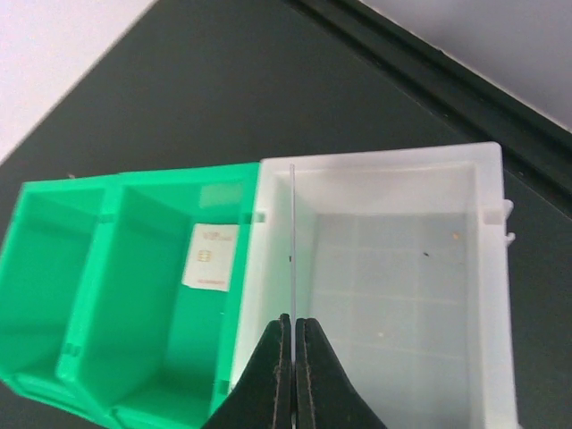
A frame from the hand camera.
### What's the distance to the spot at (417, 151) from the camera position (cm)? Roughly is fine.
Somewhere near 17 centimetres.

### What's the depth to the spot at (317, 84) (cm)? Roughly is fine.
About 30 centimetres.

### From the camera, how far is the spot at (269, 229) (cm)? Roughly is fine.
Maybe 19 centimetres.

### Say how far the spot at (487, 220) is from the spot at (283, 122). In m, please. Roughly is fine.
That's roughly 0.20 metres.

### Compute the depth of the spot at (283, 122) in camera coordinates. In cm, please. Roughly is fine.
Maybe 31 centimetres.

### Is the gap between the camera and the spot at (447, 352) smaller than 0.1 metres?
no

